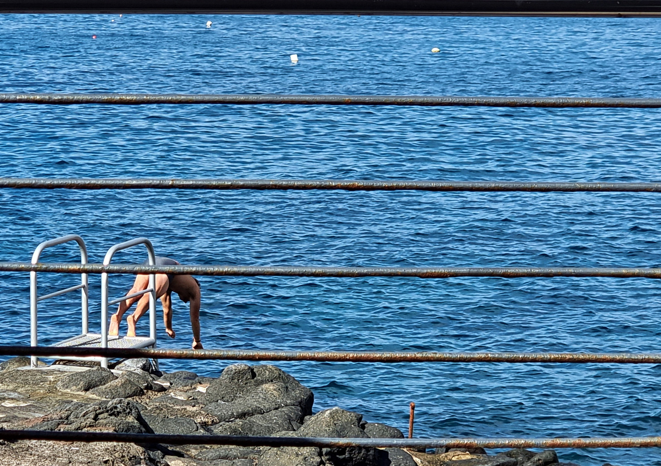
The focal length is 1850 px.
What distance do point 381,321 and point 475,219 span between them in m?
12.8

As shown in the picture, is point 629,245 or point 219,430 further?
point 629,245

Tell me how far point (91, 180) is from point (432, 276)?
2.71 ft

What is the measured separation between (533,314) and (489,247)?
6884 mm

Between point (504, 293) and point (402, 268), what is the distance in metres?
39.5

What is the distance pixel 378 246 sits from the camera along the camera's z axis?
154 feet

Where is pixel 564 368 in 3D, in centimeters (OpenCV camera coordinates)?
(450, 260, 3567)

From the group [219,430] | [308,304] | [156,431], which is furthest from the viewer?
[308,304]

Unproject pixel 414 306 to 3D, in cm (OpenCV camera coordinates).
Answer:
(193, 167, 4231)

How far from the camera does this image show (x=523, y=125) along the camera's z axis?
7697 cm

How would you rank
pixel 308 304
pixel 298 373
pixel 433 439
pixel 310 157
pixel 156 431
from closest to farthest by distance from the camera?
1. pixel 433 439
2. pixel 156 431
3. pixel 298 373
4. pixel 308 304
5. pixel 310 157

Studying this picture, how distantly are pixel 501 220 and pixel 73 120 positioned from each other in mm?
31990

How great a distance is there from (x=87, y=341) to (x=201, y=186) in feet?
54.4

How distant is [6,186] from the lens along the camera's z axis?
4.03 m

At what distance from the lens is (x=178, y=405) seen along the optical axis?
1917cm

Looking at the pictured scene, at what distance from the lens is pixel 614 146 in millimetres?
64041

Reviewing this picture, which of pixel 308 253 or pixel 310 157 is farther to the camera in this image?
pixel 310 157

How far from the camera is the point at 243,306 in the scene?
135ft

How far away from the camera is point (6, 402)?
56.1ft

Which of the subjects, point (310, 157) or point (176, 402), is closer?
point (176, 402)

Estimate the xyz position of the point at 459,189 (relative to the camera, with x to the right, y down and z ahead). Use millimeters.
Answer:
(289, -97, 4145)

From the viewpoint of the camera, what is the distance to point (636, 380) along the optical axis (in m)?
34.4

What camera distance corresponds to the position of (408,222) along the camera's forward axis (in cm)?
5163
